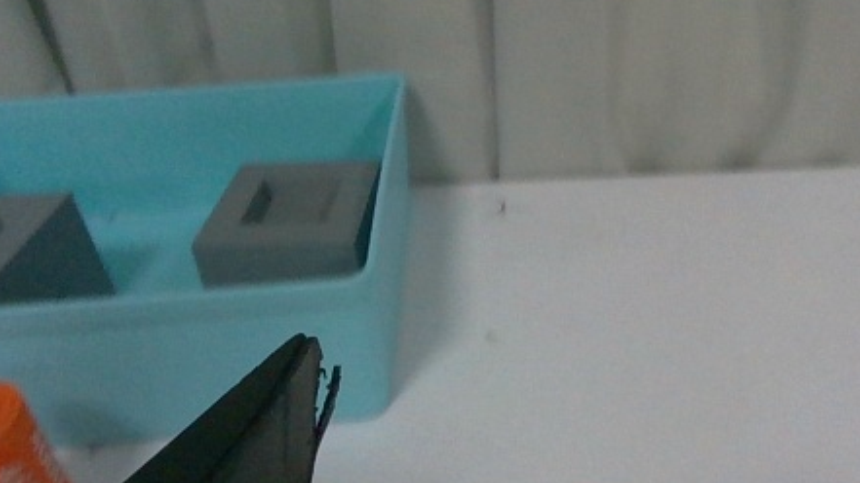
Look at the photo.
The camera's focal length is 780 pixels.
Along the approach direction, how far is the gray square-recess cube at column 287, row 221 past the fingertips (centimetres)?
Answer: roughly 30.0 cm
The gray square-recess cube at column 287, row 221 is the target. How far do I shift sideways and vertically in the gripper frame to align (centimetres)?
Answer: left: 15.7 cm / down: 18.4 cm
